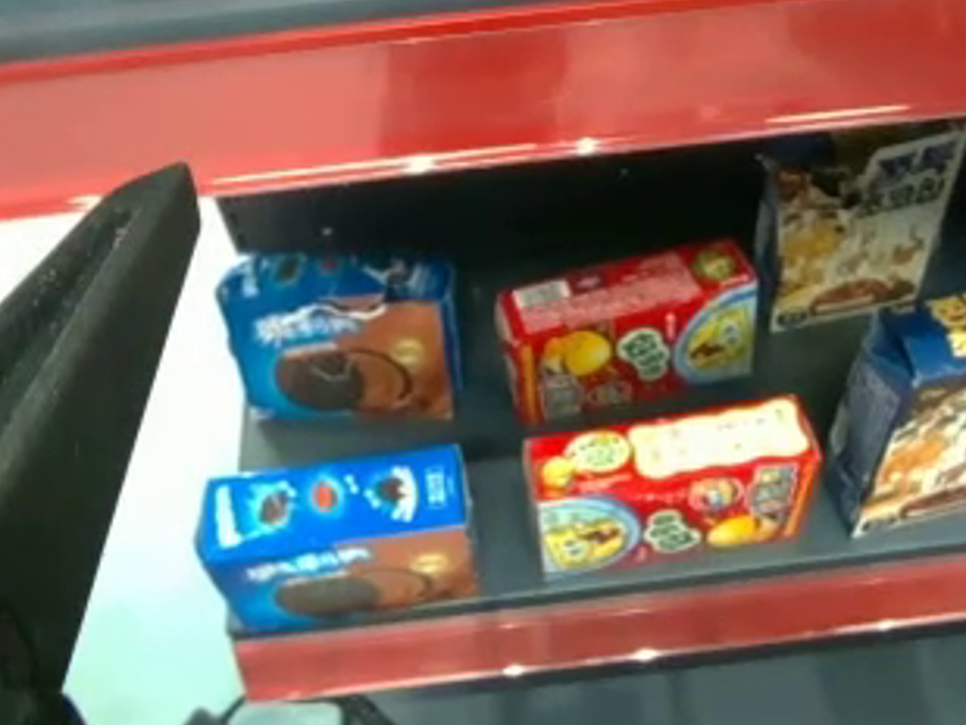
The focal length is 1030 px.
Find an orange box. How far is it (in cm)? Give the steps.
Location: (683, 485)
Edge pixels: (535, 509), (816, 462)
Size in pixels = √((816 − 535)² + (509 − 462)²) = 285 px
True size ≈ 14.7 cm
Distance from the camera = focal length × true size ÷ size in pixels = 1030 × 14.7 ÷ 285 = 53.1 cm
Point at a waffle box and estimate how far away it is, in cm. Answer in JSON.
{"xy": [939, 426], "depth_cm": 50.2}
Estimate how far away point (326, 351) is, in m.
0.61
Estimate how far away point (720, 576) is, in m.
0.57
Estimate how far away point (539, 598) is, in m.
0.56
